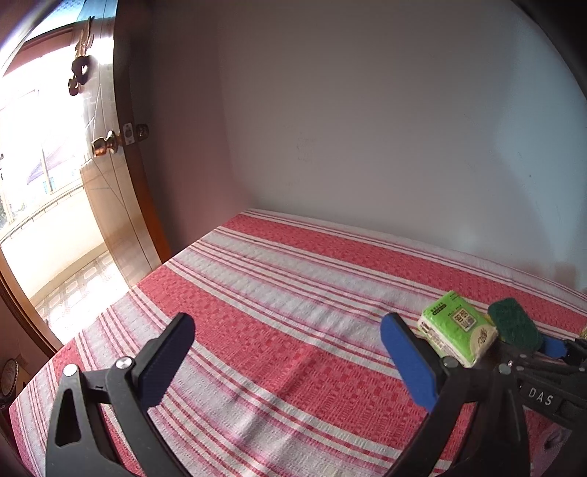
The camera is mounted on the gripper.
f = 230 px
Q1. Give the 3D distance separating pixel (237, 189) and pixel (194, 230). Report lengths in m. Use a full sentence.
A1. Measured point to point, pixel (237, 189) and pixel (194, 230) are 0.260m apart.

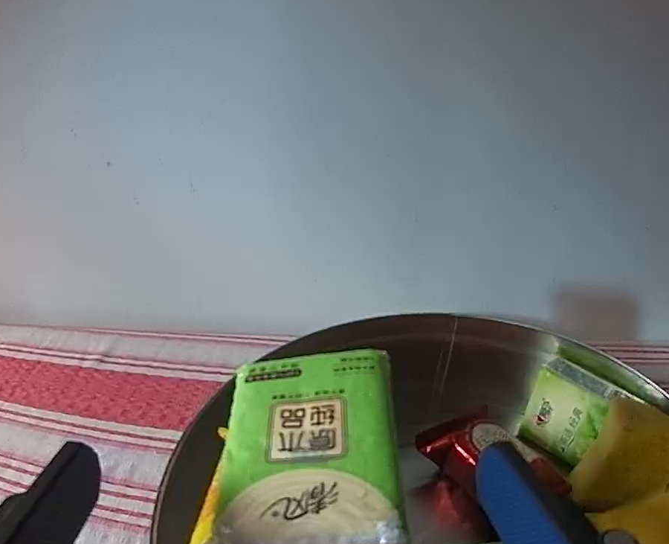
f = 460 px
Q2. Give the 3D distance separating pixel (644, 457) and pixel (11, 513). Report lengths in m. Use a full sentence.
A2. Measured point to point, pixel (644, 457) and pixel (11, 513) are 0.241m apart.

